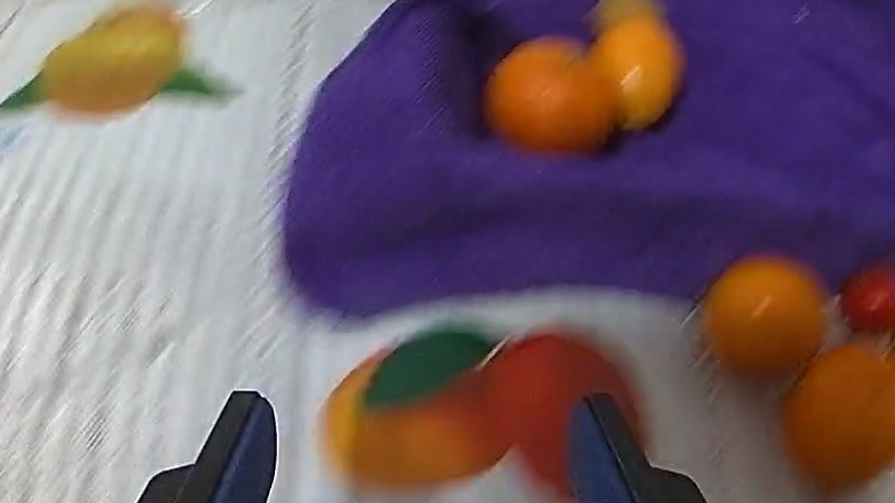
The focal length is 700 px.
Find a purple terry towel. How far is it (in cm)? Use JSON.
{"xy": [797, 142], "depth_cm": 24.7}
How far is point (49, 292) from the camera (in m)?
0.173
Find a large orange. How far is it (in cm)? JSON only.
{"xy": [550, 100], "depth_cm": 20.0}
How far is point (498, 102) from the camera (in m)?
0.207
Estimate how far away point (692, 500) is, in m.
0.083
